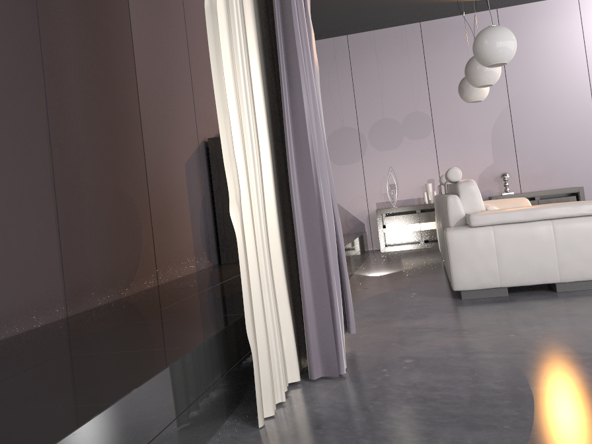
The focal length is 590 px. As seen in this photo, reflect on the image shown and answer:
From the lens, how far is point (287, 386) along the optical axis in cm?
237

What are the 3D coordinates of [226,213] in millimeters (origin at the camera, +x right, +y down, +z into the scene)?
(-581, -71, 4938)

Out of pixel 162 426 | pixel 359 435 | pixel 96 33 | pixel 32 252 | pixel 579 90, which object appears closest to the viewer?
pixel 162 426

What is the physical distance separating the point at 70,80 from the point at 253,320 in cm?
189

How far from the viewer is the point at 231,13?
2.12 metres

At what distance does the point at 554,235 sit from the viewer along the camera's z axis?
141 inches

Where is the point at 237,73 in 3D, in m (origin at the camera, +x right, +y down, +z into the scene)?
(-0.22, -0.55, 2.12)

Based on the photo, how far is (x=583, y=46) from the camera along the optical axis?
7336 millimetres

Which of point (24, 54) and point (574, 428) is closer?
point (574, 428)

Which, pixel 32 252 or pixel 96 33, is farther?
pixel 96 33

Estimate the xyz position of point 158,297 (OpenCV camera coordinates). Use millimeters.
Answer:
(-753, 411, 3238)

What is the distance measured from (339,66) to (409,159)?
1624mm

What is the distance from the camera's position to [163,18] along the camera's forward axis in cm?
437

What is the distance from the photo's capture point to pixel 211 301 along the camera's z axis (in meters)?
2.84

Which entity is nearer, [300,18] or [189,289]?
[300,18]

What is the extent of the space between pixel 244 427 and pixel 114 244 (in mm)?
1743

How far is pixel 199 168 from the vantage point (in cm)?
481

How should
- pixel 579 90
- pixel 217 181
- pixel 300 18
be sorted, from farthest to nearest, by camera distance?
pixel 579 90
pixel 217 181
pixel 300 18

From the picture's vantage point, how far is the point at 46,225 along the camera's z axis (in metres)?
2.80

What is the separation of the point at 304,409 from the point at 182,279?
2141mm

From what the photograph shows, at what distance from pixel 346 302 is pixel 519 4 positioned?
20.4ft

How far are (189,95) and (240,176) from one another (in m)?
2.95

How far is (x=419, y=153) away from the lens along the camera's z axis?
25.7 feet
